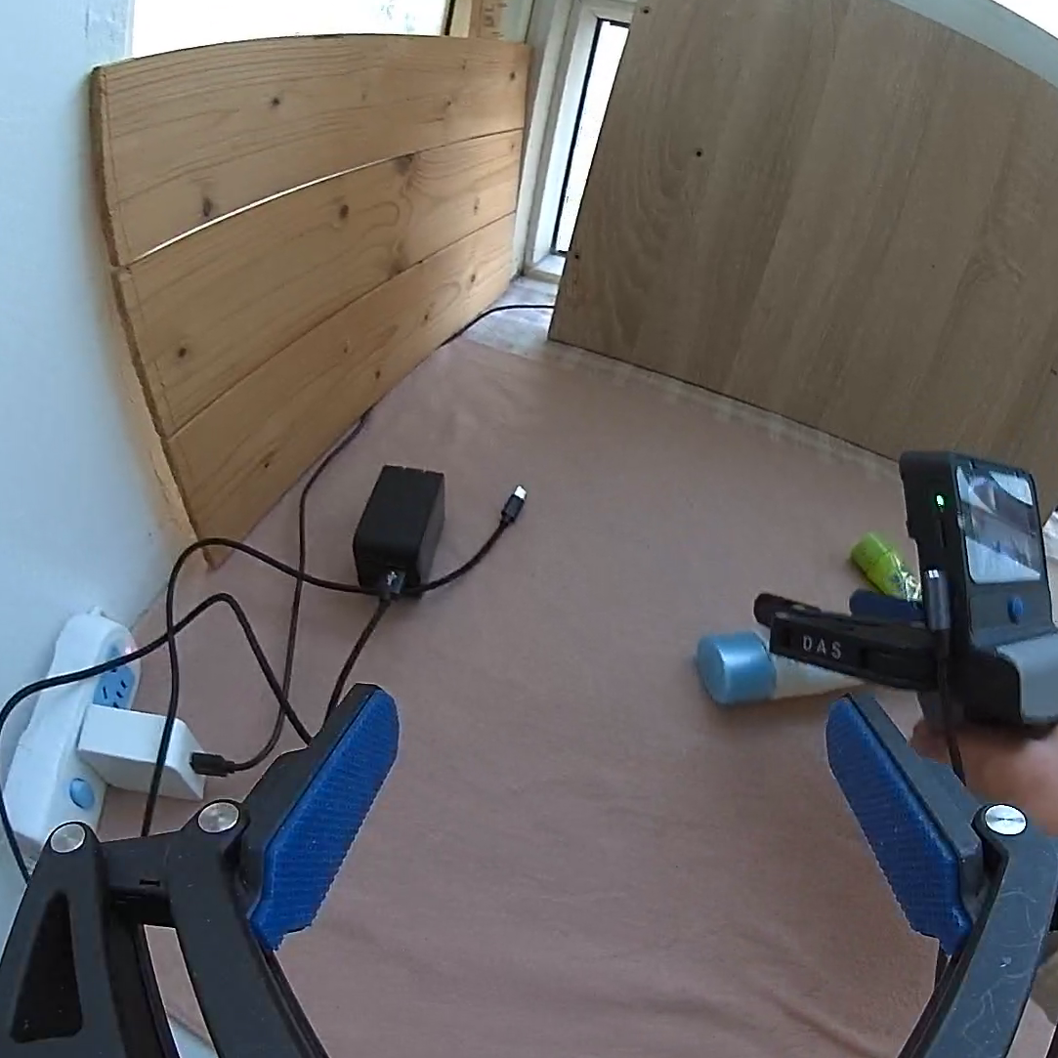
Prompt: Where is the light blue cap seen at (737, 669) vertically in the frame compared to the wooden board seen at (845, 220), up or down?
Response: down

Prompt: Would the robot find the light blue cap seen at (737, 669) too wide for its fingers, which open to 25 mm?
Response: Yes.

